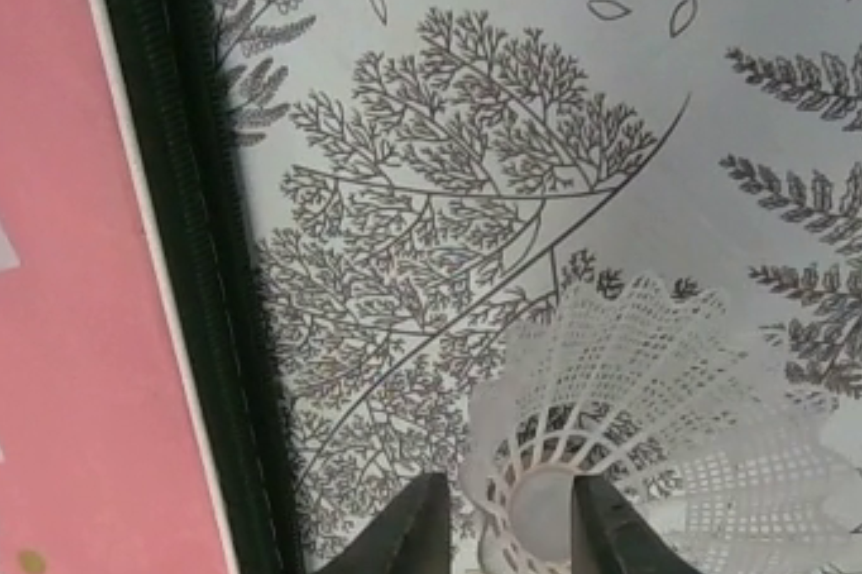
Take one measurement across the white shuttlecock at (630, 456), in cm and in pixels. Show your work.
True span ≈ 7.9 cm
Opposite edges: (462, 467), (821, 444)
Span in the image = √((821 − 462)² + (467 − 444)²) = 360 px
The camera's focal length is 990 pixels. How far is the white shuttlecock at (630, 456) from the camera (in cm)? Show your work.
Depth = focal length × true span / span in the image = 990 × 7.9 / 360 = 21.7 cm
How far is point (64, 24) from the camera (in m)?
0.180
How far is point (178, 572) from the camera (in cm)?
25.6
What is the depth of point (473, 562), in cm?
24.1
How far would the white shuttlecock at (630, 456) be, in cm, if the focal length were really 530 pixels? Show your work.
Depth = focal length × true span / span in the image = 530 × 7.9 / 360 = 11.6 cm
